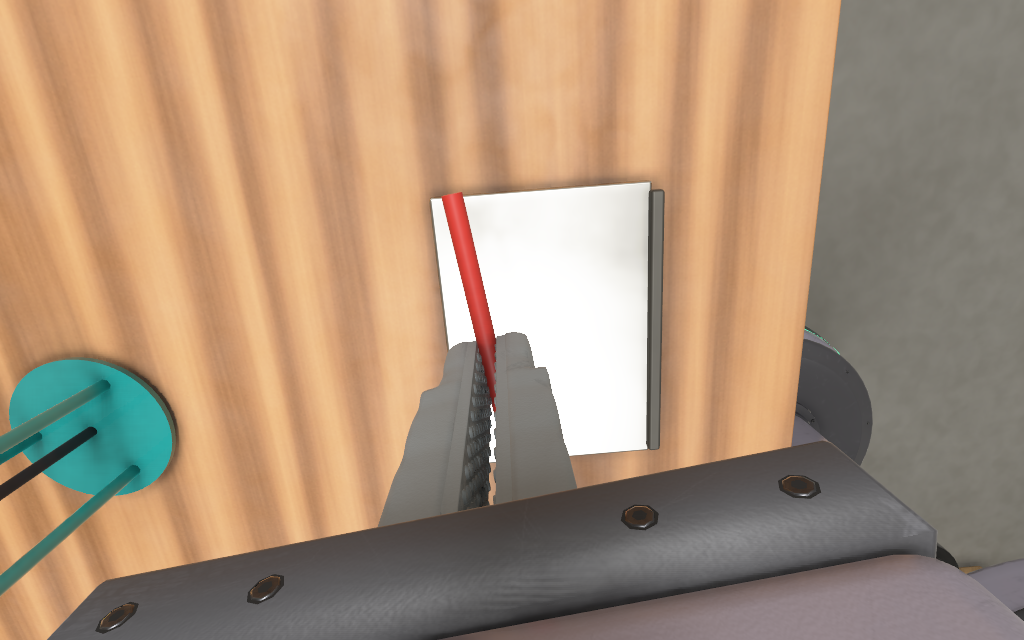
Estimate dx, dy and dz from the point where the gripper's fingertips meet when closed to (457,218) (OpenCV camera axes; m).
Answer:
(-0.011, -0.050, -0.023)

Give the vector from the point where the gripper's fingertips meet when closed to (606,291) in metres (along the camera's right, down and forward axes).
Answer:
(0.065, -0.035, 0.123)

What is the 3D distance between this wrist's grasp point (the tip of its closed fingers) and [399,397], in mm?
167

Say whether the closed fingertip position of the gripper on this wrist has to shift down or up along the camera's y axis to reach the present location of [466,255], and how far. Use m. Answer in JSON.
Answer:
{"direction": "up", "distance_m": 0.039}

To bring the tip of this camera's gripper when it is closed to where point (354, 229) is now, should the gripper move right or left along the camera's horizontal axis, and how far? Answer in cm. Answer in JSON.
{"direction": "left", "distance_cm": 8.7}

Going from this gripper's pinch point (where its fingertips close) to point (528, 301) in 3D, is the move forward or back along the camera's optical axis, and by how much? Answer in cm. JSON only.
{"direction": "forward", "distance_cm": 12.3}

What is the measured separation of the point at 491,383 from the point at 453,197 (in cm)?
6.6

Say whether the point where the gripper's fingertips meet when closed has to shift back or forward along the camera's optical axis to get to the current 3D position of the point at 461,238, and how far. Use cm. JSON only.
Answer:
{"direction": "back", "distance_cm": 2.1}

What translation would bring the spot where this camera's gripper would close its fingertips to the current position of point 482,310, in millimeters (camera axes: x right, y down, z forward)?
(-3, -21, -13)

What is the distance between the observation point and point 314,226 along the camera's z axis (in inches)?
11.73

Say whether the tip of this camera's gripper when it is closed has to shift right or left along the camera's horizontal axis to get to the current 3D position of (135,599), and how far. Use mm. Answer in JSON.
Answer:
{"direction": "left", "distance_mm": 46}

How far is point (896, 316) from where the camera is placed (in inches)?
44.34

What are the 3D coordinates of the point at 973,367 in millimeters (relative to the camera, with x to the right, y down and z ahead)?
(1082, 111, 1172)

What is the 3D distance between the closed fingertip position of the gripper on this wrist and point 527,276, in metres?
0.13

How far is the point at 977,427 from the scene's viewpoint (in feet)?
4.01

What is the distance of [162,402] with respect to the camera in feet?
1.06

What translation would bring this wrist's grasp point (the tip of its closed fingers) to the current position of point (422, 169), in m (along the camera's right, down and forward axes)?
(-0.045, -0.105, 0.105)

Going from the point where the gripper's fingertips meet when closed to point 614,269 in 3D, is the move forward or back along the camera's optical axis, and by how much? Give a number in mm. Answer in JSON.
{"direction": "forward", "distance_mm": 119}
